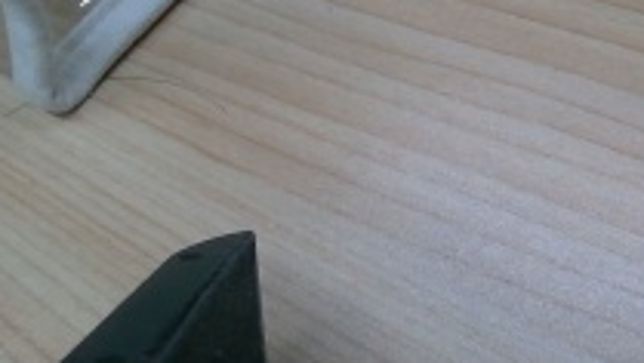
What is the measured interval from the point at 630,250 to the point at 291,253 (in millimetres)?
58

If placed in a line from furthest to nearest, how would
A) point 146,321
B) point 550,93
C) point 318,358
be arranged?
point 550,93
point 318,358
point 146,321

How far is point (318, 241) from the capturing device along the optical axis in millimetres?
117

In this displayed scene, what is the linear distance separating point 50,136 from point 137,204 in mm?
25

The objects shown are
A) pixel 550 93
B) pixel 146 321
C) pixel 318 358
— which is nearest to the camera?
pixel 146 321

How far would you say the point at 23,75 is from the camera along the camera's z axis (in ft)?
0.471

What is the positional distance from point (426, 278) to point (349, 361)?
1.9cm

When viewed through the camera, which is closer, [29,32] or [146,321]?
[146,321]

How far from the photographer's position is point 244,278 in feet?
0.279

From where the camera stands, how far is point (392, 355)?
10.4cm

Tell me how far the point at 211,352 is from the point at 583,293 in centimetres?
6.2

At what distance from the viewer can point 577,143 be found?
0.120 m

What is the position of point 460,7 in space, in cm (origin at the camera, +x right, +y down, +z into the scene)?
(3.0, -3.7, 14.3)

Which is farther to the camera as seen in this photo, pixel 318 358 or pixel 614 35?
pixel 614 35

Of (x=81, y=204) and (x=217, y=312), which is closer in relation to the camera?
(x=217, y=312)

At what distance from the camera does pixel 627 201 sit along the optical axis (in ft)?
0.368

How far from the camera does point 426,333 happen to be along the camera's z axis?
10.5 centimetres

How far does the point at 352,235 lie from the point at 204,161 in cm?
3.2

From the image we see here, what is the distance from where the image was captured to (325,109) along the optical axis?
0.133 metres

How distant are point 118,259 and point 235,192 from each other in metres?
0.023

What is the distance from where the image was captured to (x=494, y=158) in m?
0.121

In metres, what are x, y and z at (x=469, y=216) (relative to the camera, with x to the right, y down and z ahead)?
(0.026, 0.006, 0.115)

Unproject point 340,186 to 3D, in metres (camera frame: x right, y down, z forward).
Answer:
(0.004, 0.001, 0.123)
